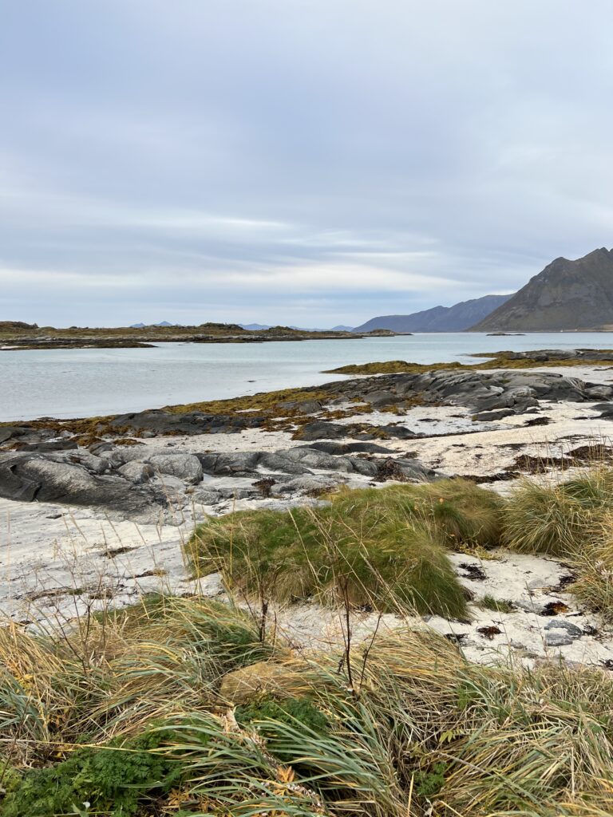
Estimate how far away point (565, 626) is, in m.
4.473
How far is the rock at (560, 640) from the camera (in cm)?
426.6
